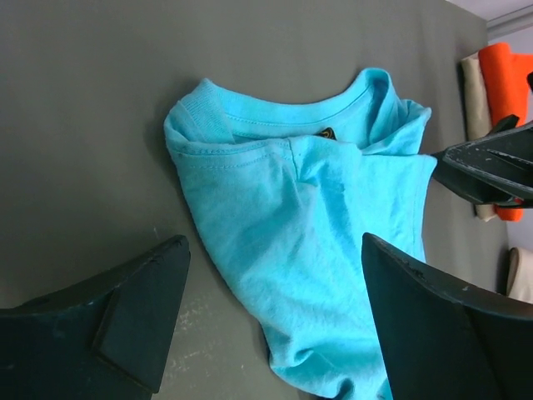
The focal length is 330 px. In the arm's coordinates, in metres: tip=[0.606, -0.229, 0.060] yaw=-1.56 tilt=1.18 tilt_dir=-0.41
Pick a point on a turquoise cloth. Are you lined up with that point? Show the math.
Turquoise cloth: at (284, 199)
Spot straight below the gripper: (246, 242)
Error right in the image ~ 0.019 m
Error up in the image ~ 0.023 m
Image right, in the arm's axes = (cos(yaw), sin(yaw)) = (cos(-1.56), sin(-1.56)) = (0.011, -1.000)
Image up, in the arm's axes = (-sin(yaw), cos(yaw)) = (1.000, 0.011)
Move = error right * image right + error up * image up = 0.019 * (0.011, -1.000) + 0.023 * (1.000, 0.011) = (0.023, -0.019) m
Goal = tip + move = (0.606, -0.229) + (0.023, -0.019) = (0.629, -0.248) m
Length of the move = sqrt(0.023**2 + (-0.019)**2) = 0.030 m
Lined up (within 0.02 m)? 0.030 >= 0.02, so no
